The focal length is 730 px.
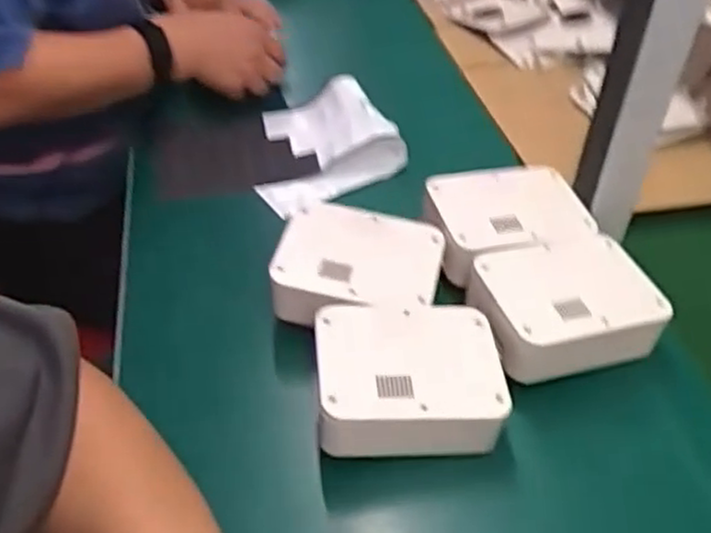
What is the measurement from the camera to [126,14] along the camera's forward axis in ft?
2.413

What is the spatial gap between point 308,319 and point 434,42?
0.553 m

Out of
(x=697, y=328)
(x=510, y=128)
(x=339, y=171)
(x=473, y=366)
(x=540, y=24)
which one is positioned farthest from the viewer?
(x=540, y=24)

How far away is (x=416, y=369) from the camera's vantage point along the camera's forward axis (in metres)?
0.494

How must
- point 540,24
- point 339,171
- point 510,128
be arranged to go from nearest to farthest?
1. point 339,171
2. point 510,128
3. point 540,24

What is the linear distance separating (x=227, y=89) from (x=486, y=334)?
1.422ft

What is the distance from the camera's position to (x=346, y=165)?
2.396ft

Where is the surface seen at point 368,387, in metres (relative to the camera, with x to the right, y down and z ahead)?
(0.008, 0.080, 0.479)

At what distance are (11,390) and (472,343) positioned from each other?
29.6 cm

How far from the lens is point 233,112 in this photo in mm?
835

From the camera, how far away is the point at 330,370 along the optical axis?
1.584 ft

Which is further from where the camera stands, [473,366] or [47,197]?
[47,197]

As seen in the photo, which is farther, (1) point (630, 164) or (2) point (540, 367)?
(1) point (630, 164)

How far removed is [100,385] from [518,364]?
280 millimetres

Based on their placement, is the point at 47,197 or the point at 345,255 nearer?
the point at 345,255

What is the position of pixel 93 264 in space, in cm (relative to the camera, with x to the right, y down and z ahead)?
(-33.7, -0.3, 93.5)

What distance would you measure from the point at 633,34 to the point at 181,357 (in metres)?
0.509

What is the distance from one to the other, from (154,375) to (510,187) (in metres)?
0.400

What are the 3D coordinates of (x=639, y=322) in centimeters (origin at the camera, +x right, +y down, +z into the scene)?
(20.4, 4.0, 52.1)

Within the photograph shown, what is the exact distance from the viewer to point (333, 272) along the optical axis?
22.24 inches

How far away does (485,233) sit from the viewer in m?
0.587

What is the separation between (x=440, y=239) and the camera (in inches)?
23.33

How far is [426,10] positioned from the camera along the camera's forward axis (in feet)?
3.262
